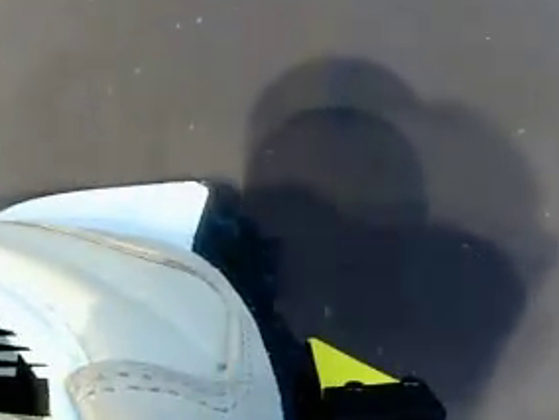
The depth of the spot at column 315, row 75 is 16 cm.
The spot at column 552, row 215 has a depth from the camera of 15 cm.
The actual distance between the spot at column 58, row 332 and the spot at column 158, row 142 is close to 11 cm.
From the viewpoint of this photo, the spot at column 58, row 332 is 6 cm away.
The distance from the camera to the spot at column 463, row 12 is 15 cm.
In the real scene, the spot at column 558, row 351 and the spot at column 315, row 75 are separated by 16 cm, point to point.
